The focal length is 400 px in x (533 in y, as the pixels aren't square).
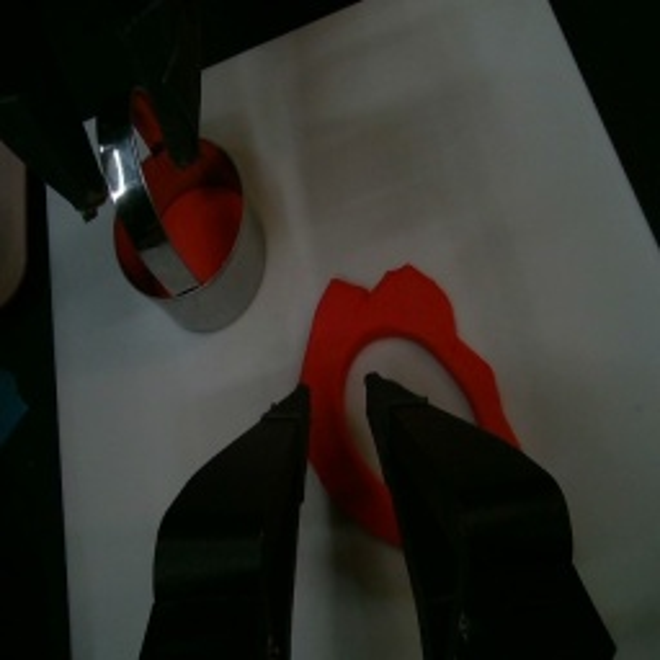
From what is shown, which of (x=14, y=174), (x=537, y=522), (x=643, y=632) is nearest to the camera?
(x=537, y=522)

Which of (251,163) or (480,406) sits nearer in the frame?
(480,406)

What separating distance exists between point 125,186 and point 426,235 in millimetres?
127

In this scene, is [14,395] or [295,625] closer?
[295,625]

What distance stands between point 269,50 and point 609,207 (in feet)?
0.603

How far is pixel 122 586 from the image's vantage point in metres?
0.172

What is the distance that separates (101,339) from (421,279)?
15.5cm

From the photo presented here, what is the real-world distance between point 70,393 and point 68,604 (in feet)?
0.231

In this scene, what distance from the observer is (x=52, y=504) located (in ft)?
0.603

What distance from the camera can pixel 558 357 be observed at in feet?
0.568

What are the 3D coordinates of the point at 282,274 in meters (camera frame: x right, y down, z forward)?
(-0.024, -0.022, 0.193)

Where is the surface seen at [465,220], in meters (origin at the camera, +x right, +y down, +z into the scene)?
(0.063, -0.041, 0.190)

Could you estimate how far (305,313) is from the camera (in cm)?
18.8

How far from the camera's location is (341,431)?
17.0cm

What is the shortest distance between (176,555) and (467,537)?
5.1 centimetres

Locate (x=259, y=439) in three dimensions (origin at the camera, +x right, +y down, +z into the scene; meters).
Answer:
(-0.019, 0.020, 0.101)

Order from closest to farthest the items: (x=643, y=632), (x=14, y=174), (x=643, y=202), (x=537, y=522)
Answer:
1. (x=537, y=522)
2. (x=643, y=632)
3. (x=643, y=202)
4. (x=14, y=174)

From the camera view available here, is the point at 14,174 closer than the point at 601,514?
No

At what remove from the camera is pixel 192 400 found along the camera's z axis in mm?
185

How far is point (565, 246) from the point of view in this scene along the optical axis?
18.3 centimetres

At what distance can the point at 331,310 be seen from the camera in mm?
182

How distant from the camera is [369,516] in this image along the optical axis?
16.1 cm

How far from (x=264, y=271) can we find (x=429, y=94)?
10.9 cm
